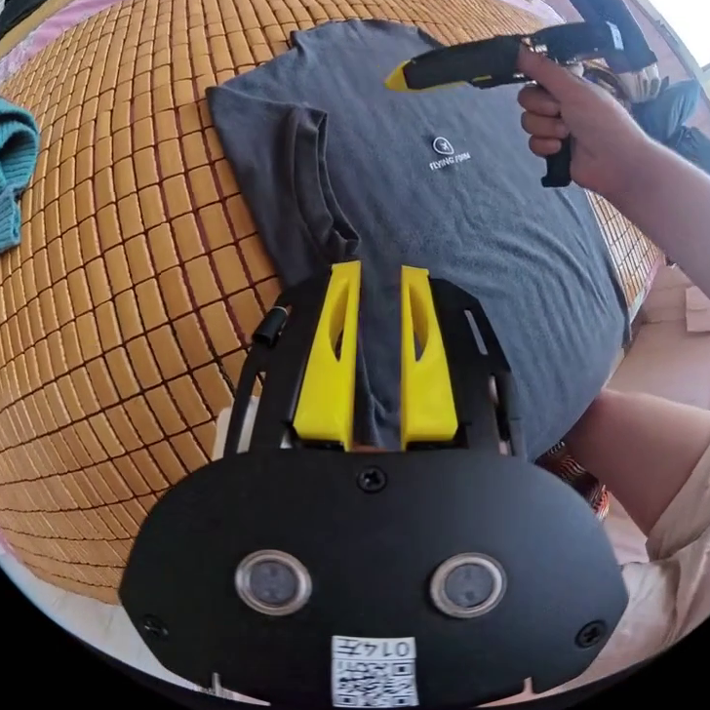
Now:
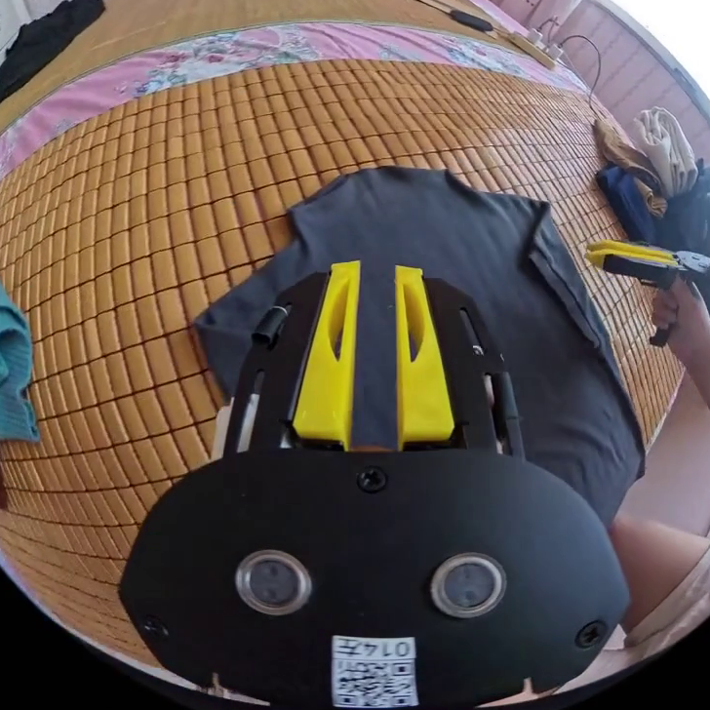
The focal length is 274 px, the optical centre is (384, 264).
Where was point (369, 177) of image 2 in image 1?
[354, 23]
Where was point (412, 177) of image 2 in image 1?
[389, 28]
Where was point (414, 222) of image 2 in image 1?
[391, 53]
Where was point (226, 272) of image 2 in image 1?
[237, 67]
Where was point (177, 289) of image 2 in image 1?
[194, 78]
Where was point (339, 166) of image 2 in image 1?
[331, 17]
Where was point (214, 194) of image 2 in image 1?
[230, 29]
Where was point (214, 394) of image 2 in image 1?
[211, 141]
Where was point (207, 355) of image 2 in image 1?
[212, 113]
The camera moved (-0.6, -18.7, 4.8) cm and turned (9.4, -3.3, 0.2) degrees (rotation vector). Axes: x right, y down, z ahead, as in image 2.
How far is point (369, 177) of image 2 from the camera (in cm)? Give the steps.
Match in image 1: (354, 23)
Lens distortion: too large to triangulate
Depth by eye: about 30.5 cm
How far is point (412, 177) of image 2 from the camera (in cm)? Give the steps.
Match in image 1: (389, 28)
Lens distortion: too large to triangulate
Depth by eye: about 32.1 cm
